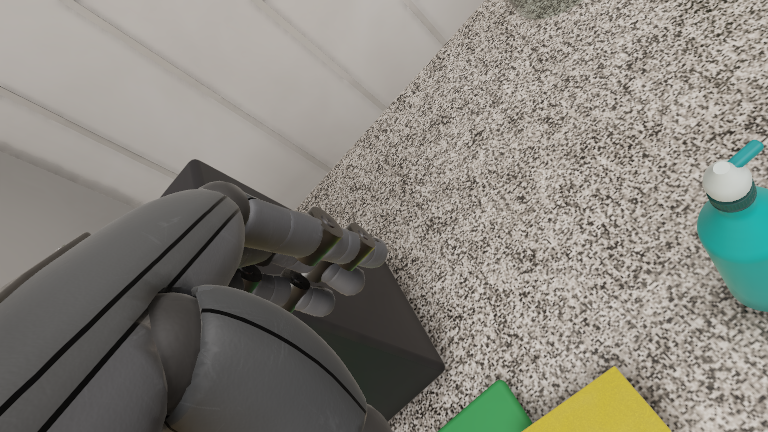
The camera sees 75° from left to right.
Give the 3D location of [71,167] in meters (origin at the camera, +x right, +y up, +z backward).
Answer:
(-0.748, 0.116, -1.209)

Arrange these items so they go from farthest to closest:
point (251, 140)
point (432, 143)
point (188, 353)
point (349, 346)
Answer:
point (251, 140) > point (432, 143) > point (349, 346) > point (188, 353)

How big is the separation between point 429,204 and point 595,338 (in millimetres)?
355

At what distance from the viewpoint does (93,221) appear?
1.118 metres

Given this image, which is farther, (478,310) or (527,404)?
(478,310)

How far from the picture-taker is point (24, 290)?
7.0cm

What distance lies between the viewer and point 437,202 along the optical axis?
0.852 metres

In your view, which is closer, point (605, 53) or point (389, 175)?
point (605, 53)

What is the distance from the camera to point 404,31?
132.5 cm

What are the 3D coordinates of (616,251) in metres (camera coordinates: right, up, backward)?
(0.288, -0.044, -0.625)

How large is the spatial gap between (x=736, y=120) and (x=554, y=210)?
233mm

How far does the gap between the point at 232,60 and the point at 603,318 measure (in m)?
0.994

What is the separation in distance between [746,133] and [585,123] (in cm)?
19.7

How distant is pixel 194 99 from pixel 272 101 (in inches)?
7.46

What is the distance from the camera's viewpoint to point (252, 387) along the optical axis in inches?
2.97

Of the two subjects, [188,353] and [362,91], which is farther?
[362,91]

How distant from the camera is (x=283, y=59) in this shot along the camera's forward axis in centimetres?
124.7

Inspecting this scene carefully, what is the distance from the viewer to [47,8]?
3.290 ft

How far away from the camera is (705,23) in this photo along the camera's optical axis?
67.0 centimetres

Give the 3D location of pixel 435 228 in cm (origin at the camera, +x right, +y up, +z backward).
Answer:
(8.5, -2.1, -83.1)

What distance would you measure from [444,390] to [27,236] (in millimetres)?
822

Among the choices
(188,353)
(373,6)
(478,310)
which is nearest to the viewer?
(188,353)

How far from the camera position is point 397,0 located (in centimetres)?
126.7
